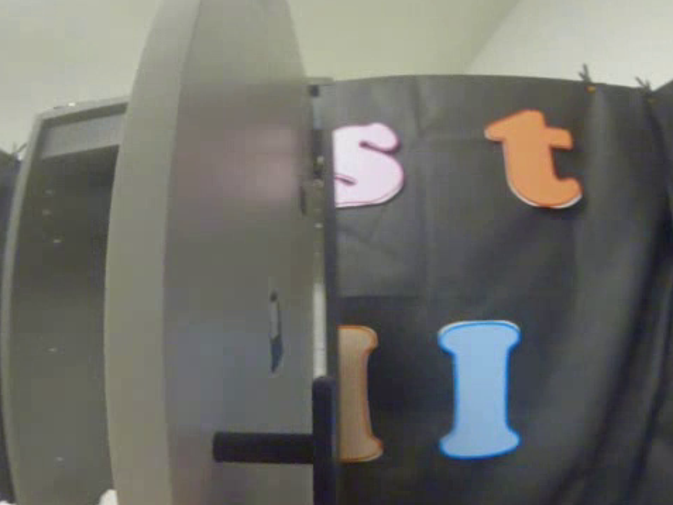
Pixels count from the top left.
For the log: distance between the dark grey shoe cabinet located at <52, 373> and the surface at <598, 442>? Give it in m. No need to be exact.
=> Straight line: 0.89 m.
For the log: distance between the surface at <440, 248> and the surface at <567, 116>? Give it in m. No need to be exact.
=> Straight line: 0.44 m.
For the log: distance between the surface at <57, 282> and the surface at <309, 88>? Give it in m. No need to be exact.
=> Straight line: 0.41 m.
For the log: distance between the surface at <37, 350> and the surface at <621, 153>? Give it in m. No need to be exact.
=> Straight line: 1.02 m.
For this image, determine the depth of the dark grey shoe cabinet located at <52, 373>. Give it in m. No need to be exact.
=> Roughly 0.49 m from the viewpoint.
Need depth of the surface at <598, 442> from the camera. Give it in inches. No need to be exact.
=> 27 in, roughly.
